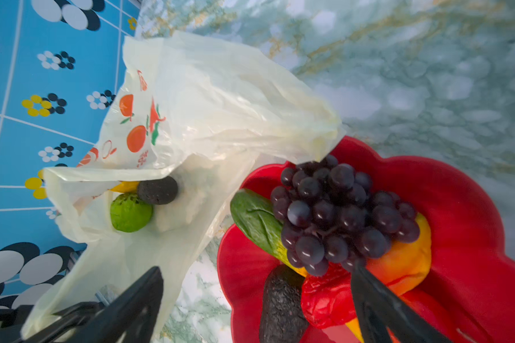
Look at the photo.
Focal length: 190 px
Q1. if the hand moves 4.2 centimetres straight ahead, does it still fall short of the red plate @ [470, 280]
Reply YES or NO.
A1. NO

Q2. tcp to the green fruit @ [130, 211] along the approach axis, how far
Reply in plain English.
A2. Moving straight along its axis, the tool tip reaches the level of the green fruit @ [130, 211] after 21 centimetres.

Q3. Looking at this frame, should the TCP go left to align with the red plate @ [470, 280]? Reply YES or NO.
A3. NO

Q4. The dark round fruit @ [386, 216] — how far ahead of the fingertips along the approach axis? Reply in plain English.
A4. Measured along the approach axis, the fingertips are short of the dark round fruit @ [386, 216] by 4 centimetres.

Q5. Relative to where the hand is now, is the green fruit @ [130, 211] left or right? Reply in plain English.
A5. To center on the green fruit @ [130, 211], the arm must translate left.

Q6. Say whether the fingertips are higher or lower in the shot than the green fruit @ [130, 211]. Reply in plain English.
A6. The fingertips are lower in the shot.

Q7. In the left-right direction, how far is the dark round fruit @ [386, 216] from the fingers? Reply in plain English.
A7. The left/right gap between the gripper fingers and the dark round fruit @ [386, 216] measures 9 centimetres right.

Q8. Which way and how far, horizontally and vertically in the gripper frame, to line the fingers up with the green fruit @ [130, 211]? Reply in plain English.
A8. In the end effector's frame, pointing the fingers straight at the green fruit @ [130, 211] calls for a shift of 22 centimetres left and 13 centimetres down.

